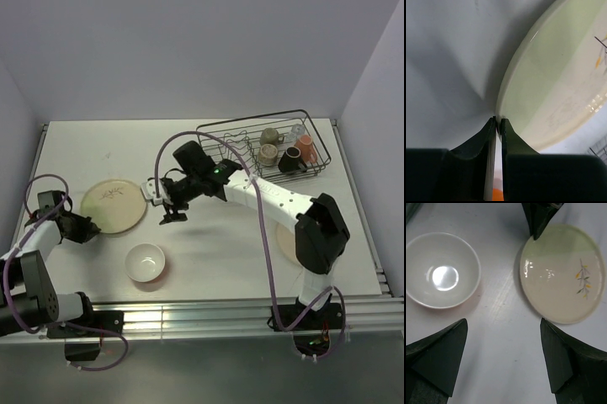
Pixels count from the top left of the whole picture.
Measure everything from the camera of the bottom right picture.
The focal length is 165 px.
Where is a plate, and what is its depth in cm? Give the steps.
Pixel: (562, 278)
Edge pixels: (562, 224), (562, 323)
Size in pixels = 323 - 224 = 99 px
True size ~ 22.6 cm
Depth = focal length * true size / size in pixels = 165 * 22.6 / 99 = 37.7 cm
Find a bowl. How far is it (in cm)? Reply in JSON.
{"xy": [438, 270], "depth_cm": 27.9}
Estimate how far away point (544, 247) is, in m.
0.357
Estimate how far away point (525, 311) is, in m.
0.331
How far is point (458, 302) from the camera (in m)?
0.246
